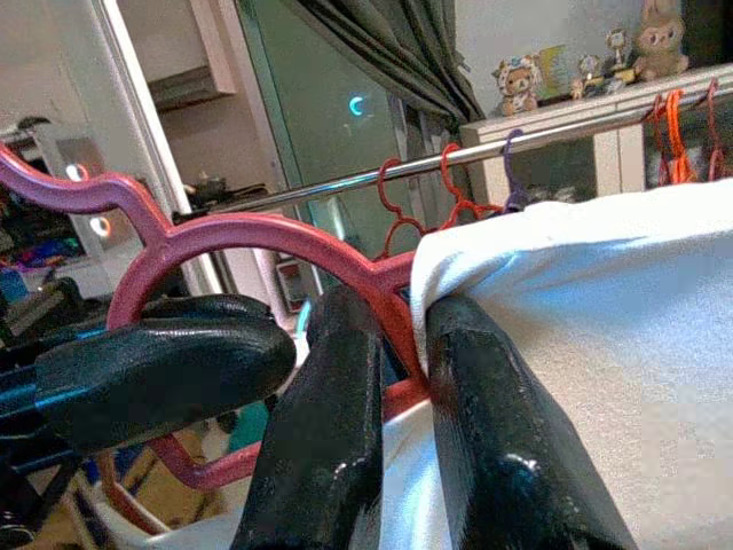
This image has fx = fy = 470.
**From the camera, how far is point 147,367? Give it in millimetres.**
~105 mm.

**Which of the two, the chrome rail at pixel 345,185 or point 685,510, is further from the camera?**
The chrome rail at pixel 345,185.

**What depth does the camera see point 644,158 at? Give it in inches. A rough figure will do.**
~42 in.

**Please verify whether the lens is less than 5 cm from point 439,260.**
No.

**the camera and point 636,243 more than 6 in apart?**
No.

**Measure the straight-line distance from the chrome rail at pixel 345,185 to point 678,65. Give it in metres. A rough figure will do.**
~1.01 m.

